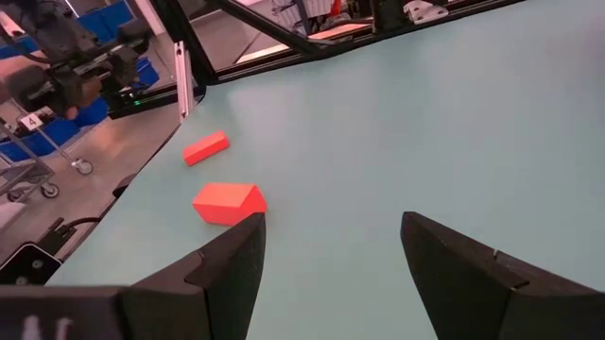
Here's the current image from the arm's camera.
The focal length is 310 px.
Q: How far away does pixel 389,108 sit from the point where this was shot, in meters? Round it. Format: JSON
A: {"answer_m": 0.34}
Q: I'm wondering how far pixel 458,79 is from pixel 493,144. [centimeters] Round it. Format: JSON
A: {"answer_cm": 12}
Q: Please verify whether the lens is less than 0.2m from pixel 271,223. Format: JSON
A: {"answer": false}
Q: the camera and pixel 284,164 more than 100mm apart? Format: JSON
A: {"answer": true}
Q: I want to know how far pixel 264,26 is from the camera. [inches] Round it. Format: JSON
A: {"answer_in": 20}
